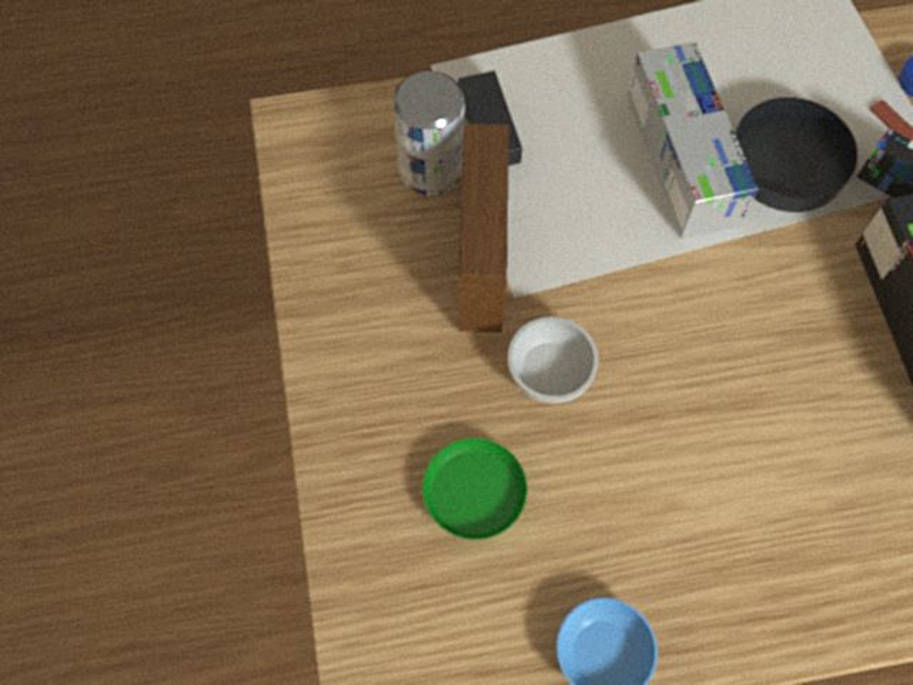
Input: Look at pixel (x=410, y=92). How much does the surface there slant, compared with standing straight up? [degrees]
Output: 90
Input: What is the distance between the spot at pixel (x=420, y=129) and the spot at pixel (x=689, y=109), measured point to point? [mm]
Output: 271
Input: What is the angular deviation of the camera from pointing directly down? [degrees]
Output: 24
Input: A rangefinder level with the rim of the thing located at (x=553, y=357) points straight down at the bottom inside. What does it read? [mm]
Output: 26
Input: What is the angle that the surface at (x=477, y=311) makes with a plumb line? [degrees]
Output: 0
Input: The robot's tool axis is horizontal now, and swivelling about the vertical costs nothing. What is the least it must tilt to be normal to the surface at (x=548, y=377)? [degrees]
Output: 90
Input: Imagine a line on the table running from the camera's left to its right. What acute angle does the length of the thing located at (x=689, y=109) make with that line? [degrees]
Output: 77
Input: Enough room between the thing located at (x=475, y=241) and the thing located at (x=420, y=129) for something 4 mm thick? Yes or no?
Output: yes
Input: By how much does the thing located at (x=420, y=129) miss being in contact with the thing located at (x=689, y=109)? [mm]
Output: 191
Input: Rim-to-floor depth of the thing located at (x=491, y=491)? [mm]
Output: 14
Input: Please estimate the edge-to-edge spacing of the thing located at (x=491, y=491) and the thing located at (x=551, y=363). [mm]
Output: 51
